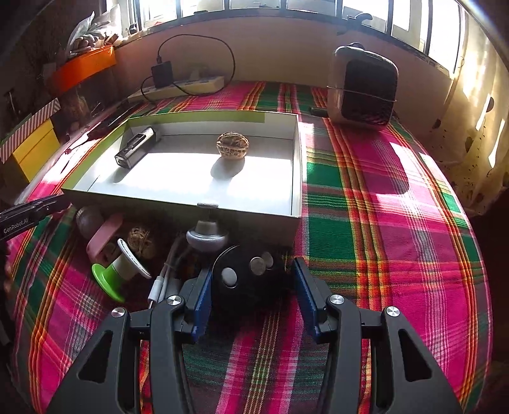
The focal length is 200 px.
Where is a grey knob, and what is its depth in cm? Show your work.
Position in the image: (207, 236)
Edges: (195, 249), (218, 227)
Apparent size = √((218 − 195)² + (249 − 227)²) = 32 px
Actual size ≈ 1.9 cm
Depth = focal length × actual size ÷ apparent size = 200 × 1.9 ÷ 32 = 11.9 cm
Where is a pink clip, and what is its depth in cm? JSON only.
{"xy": [103, 237], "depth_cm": 11.5}
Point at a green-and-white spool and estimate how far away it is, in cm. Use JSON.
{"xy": [118, 274], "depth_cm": 9.9}
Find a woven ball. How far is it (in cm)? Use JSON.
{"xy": [142, 242], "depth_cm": 11.2}
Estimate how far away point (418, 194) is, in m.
0.17
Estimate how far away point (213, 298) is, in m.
0.10
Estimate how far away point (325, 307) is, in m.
0.07
